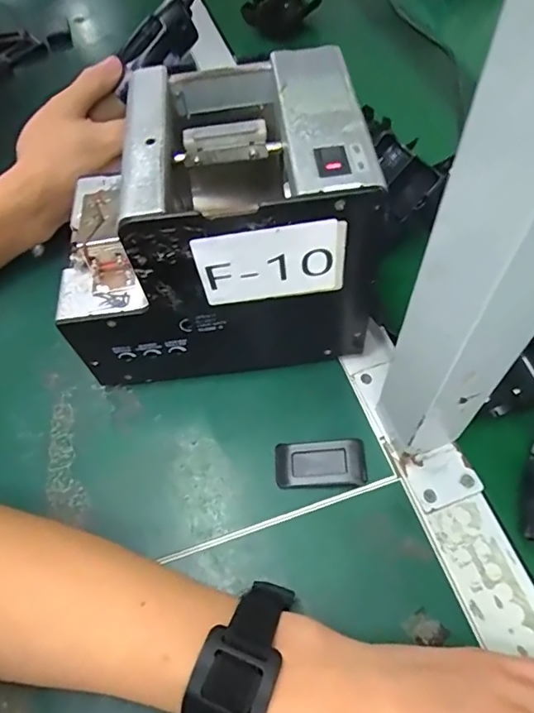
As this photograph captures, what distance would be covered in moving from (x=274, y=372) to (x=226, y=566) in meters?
0.128

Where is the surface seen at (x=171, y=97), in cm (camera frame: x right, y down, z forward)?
(-5.6, -15.1, 28.7)

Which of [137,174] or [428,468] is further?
[428,468]

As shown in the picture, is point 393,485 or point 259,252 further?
point 393,485

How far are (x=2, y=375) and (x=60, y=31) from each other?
1.559 ft

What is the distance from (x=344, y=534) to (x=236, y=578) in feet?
0.218

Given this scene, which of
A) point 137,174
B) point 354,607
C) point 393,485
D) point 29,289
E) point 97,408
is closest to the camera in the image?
point 137,174

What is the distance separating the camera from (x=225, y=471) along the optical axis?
309 mm

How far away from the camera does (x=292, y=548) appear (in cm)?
28.6

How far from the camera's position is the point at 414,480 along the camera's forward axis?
29.8cm

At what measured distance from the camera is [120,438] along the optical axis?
325mm

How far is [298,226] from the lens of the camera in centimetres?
23.1

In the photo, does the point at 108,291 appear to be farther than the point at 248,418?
No

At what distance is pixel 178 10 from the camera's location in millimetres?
387

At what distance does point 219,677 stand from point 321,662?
46mm

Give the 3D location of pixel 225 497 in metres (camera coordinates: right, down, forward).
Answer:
(-0.025, 0.086, 0.299)

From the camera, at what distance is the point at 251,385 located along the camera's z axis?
0.337 meters

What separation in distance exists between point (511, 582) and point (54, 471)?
27.8cm

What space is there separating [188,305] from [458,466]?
0.189 meters

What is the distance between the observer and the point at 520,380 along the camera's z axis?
0.320 m

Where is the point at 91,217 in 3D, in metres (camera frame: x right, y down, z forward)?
(-0.103, -0.081, 0.288)

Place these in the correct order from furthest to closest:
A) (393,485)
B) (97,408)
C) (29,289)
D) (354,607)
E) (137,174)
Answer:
(29,289)
(97,408)
(393,485)
(354,607)
(137,174)

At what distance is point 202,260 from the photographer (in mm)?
242
